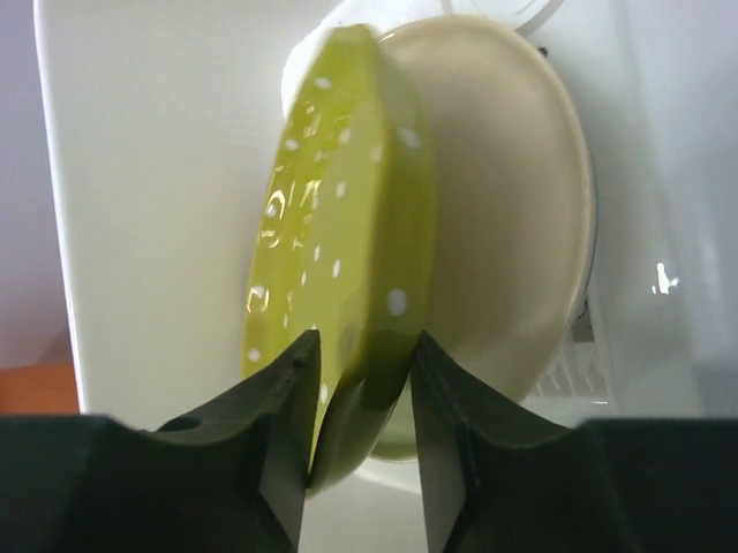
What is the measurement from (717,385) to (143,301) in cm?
27.0

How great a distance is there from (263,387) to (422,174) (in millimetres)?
72

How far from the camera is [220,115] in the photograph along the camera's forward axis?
0.297m

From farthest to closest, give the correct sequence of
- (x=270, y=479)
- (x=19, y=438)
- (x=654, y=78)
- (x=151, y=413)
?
(x=151, y=413) → (x=654, y=78) → (x=270, y=479) → (x=19, y=438)

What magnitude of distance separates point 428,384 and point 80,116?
248 millimetres

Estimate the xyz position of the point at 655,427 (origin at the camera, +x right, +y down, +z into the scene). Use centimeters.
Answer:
(2.2, 1.1, 3.4)

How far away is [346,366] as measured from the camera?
12.7cm

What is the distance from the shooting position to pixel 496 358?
17.5 centimetres

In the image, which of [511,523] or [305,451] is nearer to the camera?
[511,523]

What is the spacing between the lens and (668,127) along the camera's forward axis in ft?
0.555

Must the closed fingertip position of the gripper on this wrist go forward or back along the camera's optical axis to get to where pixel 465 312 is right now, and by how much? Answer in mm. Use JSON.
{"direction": "forward", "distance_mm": 41}

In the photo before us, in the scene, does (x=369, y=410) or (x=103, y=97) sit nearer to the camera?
(x=369, y=410)

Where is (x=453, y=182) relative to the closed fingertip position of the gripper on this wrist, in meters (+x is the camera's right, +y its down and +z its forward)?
(0.038, -0.062, 0.048)

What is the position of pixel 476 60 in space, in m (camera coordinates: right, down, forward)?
(0.045, -0.094, 0.190)

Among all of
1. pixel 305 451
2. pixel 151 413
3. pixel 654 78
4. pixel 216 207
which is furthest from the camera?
pixel 216 207

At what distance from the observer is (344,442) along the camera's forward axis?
13.1 centimetres

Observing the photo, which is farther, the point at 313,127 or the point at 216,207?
the point at 216,207

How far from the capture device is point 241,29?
0.959ft

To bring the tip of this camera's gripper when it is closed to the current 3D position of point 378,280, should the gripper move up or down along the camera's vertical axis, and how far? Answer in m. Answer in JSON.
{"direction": "up", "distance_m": 0.019}

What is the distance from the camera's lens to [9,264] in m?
0.513

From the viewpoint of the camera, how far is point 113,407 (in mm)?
234

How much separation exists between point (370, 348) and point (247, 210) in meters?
0.207

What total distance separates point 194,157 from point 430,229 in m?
0.209

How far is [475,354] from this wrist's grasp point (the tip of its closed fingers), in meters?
0.057

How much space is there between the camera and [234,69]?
30.4 cm

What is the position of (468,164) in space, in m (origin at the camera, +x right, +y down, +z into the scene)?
(0.042, -0.050, 0.193)

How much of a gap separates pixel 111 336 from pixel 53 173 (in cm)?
9.2
